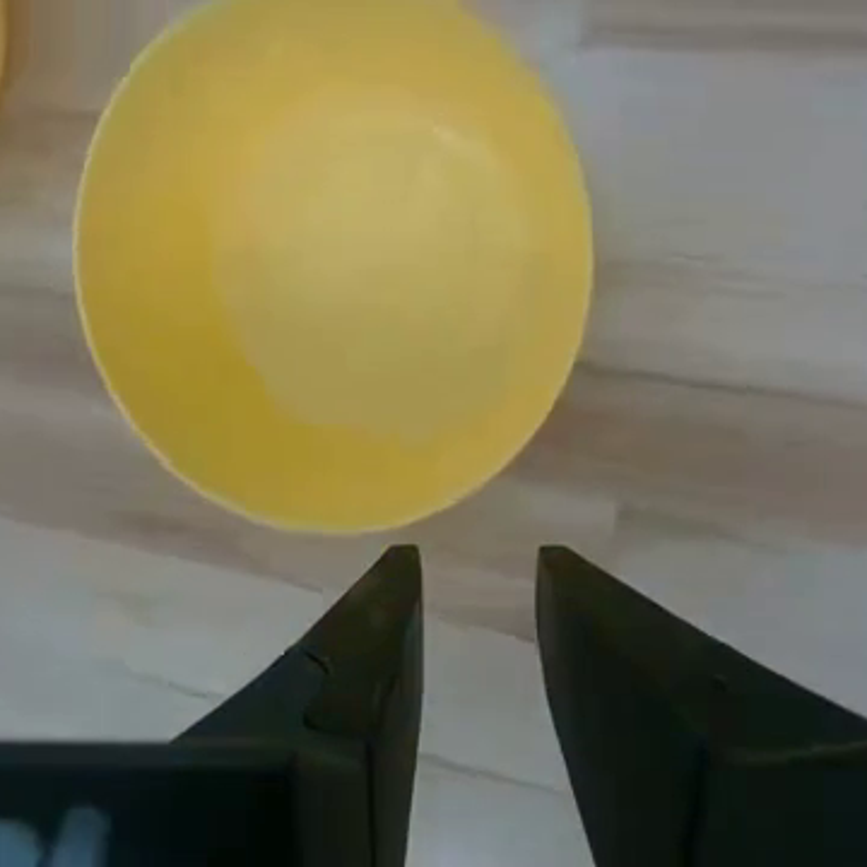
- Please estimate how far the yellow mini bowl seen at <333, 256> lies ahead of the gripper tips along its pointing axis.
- 0.124 m
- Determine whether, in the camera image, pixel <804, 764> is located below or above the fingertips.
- Below
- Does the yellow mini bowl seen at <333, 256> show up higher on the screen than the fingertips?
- Yes
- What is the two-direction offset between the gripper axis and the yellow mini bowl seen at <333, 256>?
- Left by 0.029 m, up by 0.027 m
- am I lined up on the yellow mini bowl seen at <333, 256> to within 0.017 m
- No
